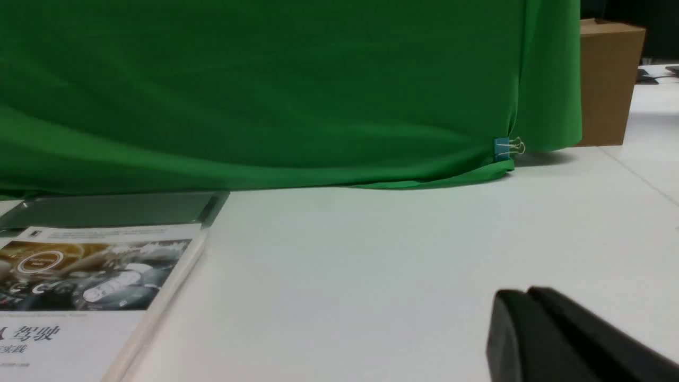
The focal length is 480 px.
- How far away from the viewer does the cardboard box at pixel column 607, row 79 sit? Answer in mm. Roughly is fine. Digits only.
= 627
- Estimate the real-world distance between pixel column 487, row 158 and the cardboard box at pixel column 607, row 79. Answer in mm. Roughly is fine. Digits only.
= 192
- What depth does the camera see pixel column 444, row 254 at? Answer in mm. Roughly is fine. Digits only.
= 458
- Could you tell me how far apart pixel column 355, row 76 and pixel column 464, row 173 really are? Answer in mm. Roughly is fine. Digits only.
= 181
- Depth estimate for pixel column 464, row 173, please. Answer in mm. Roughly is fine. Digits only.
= 604
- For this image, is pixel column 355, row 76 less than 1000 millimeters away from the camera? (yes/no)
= yes
